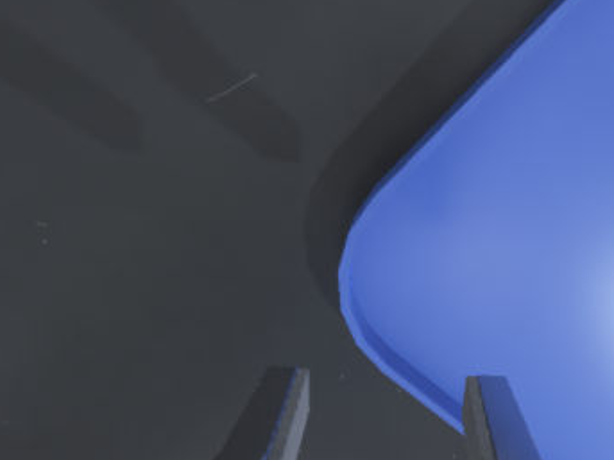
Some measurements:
Distance, the spot at pixel <394, 124> to the spot at pixel <568, 292>?
a: 1.9 centimetres b: 7.8 centimetres c: 3.9 centimetres d: 15.8 centimetres
b
What's the depth of the spot at pixel <579, 314> in this frame?
a: 32.0 centimetres b: 14.4 centimetres c: 21.4 centimetres d: 47.8 centimetres
b
Nearer to camera: the spot at pixel <487, 90>, or the spot at pixel <503, 265>?
a: the spot at pixel <487, 90> b: the spot at pixel <503, 265>
a
